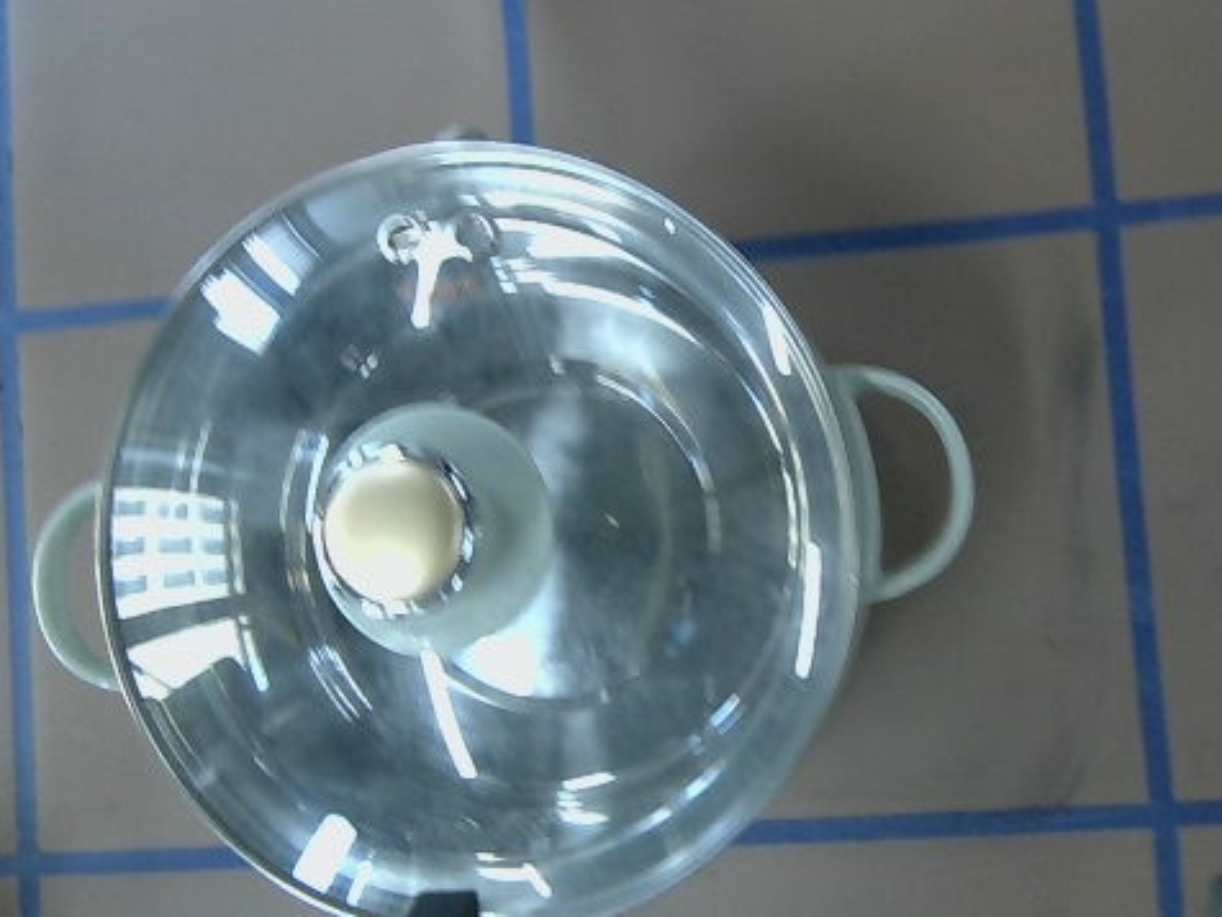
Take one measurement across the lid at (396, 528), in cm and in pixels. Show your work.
True size ≈ 24.5 cm
Opposite edges: (109, 496), (857, 581)
Size in pixels = sqrt((857 - 109)^2 + (581 - 496)^2) = 753 px
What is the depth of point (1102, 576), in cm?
48.3
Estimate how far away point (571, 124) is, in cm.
51.2
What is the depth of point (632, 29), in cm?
51.1
